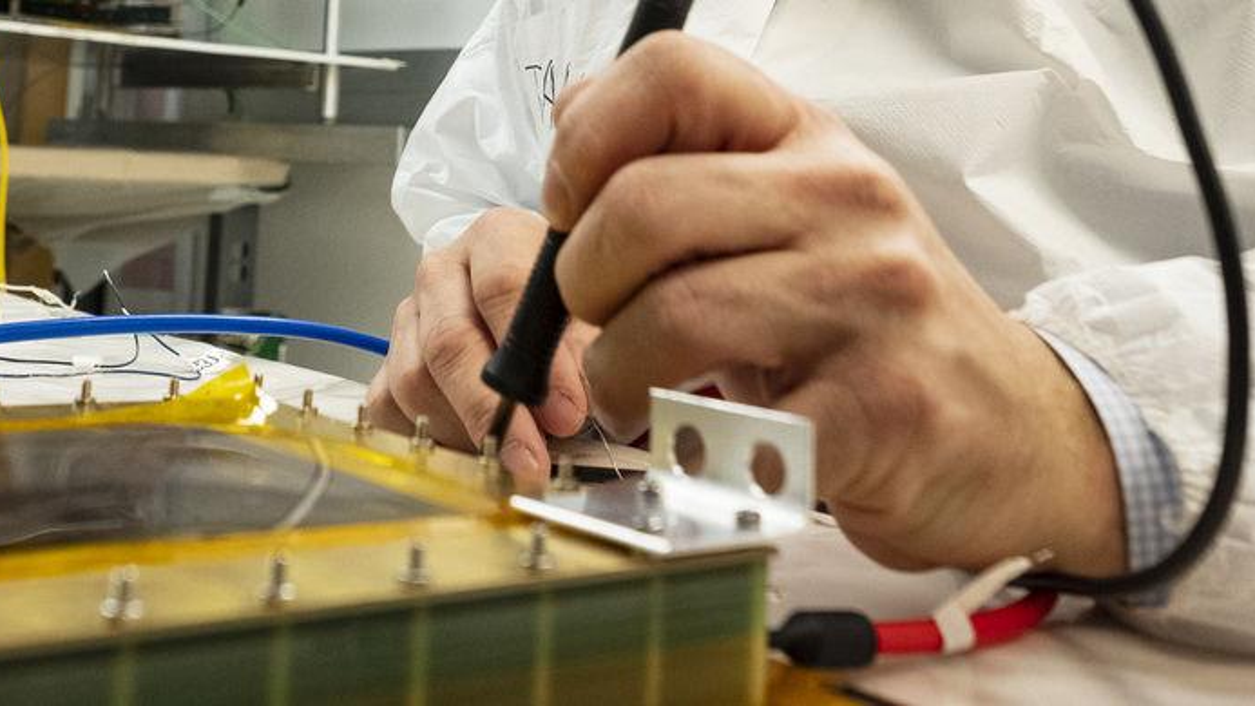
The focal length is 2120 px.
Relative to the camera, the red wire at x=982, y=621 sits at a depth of 51 centimetres.
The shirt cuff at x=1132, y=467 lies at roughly 53 centimetres from the camera.
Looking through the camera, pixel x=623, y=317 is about 51 centimetres away.
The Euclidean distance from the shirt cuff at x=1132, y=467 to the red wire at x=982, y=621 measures 6 centimetres.
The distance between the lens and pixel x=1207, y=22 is 76 centimetres.
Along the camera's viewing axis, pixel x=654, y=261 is 50 centimetres out.
